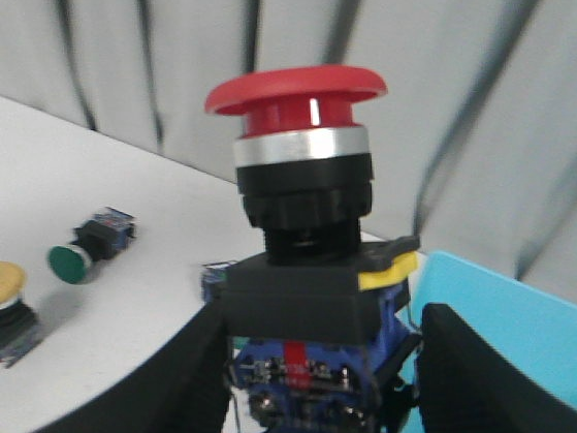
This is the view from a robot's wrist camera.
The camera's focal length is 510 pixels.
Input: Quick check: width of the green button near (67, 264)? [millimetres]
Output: ~36 millimetres
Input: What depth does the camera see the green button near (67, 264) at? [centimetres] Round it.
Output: ~45 centimetres
